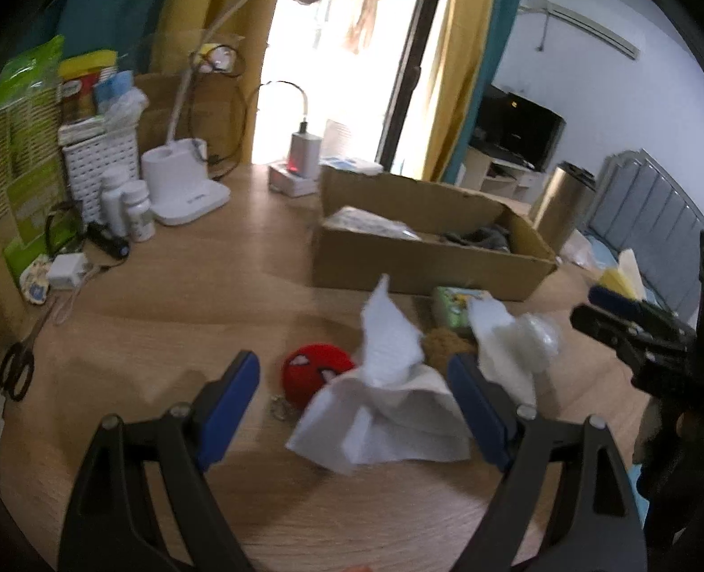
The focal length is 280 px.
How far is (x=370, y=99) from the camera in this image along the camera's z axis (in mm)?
1347

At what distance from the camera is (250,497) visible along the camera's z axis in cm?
11.1

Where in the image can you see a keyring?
(315,374)

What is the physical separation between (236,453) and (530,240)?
0.36 metres

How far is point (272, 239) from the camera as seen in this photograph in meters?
0.28

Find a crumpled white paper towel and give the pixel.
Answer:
(380, 397)

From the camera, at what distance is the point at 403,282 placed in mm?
242

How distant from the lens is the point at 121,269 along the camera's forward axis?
0.20 m

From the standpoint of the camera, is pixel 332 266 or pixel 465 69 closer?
pixel 332 266

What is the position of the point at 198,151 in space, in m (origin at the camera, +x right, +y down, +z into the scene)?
(-0.188, -0.165, 0.268)

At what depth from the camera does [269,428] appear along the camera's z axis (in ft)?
0.48

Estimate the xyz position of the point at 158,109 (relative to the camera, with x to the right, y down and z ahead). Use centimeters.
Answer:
(-26.0, -23.7, 24.1)

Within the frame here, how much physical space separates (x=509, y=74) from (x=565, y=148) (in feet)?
2.24

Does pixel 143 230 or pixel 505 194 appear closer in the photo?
pixel 143 230

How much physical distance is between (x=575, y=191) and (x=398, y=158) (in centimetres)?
110.8

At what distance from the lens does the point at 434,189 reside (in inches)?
11.99

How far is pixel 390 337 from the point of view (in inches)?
6.41

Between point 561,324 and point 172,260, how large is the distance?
448 mm

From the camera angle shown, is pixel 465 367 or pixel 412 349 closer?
pixel 465 367
